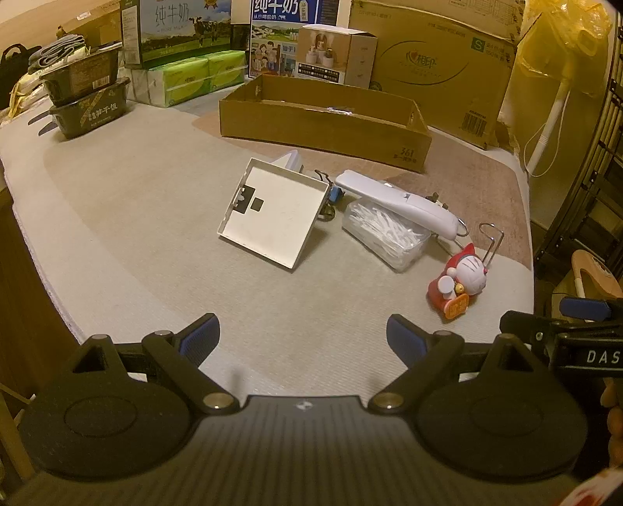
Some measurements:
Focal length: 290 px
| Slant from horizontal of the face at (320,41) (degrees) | 89 |
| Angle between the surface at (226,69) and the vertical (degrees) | 2 |
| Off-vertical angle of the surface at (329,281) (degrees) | 90 |
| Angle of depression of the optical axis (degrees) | 47 |
